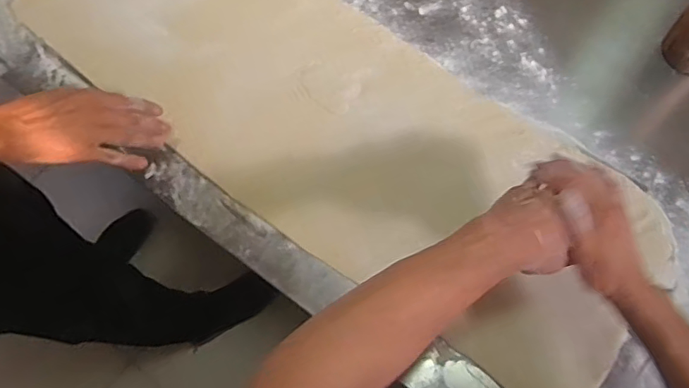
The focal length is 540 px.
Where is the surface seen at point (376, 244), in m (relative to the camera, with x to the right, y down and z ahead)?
(0.043, 0.063, 0.690)

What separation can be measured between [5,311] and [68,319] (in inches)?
4.58

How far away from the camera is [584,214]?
0.48 metres

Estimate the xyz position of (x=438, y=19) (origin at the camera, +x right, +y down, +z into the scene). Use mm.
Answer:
(143, -264, 803)

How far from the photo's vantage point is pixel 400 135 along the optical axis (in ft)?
2.38

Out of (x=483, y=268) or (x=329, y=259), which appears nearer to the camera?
(x=483, y=268)

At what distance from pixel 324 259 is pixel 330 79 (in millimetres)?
260

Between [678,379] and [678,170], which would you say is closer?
[678,379]

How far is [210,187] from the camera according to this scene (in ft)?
2.44

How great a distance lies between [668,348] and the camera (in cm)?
44.9

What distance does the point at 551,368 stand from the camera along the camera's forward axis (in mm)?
631

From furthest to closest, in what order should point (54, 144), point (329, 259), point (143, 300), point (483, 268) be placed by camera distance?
1. point (143, 300)
2. point (329, 259)
3. point (54, 144)
4. point (483, 268)

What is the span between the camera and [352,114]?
75.4cm

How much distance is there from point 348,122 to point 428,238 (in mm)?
198

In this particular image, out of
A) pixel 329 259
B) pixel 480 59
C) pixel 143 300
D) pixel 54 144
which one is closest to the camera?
pixel 54 144

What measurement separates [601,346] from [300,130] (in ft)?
1.57

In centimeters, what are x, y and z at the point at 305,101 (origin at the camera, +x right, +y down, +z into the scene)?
(-5.3, -13.2, 77.5)

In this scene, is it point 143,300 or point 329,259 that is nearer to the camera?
point 329,259

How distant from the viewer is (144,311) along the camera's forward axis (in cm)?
124.1

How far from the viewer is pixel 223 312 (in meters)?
1.40

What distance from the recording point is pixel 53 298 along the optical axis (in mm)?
1100

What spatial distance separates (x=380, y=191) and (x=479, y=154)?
0.14m

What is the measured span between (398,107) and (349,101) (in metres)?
0.07
